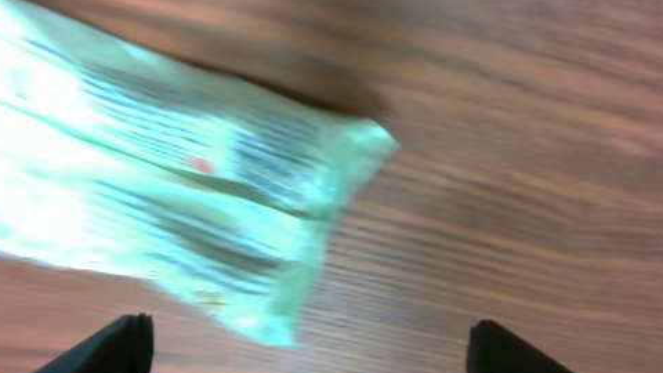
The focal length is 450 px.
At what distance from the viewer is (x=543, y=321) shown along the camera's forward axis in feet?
0.527

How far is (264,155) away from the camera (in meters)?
0.123

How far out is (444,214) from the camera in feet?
0.487

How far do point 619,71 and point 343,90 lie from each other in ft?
0.261

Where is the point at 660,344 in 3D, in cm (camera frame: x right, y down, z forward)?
(11.5, 5.5, 16.2)

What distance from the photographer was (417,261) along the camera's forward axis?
155 mm

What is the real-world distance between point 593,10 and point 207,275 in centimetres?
13.3

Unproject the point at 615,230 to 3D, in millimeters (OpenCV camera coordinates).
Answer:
(91, 14, 148)

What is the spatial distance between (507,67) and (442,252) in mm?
62

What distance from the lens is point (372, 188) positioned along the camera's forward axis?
14.7cm

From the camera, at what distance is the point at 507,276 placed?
0.510 ft

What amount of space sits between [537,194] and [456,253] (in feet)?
0.105

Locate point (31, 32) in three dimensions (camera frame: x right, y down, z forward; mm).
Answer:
(-81, -42, 116)

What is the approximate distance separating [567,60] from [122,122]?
0.412 ft

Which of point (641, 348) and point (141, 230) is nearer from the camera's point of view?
point (141, 230)

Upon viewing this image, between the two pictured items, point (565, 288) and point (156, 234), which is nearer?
point (156, 234)

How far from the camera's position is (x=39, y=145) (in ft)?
0.392

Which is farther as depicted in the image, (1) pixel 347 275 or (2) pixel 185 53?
(1) pixel 347 275

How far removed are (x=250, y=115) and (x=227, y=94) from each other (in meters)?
0.011

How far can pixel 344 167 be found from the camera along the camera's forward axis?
0.131m

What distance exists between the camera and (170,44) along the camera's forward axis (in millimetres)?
134
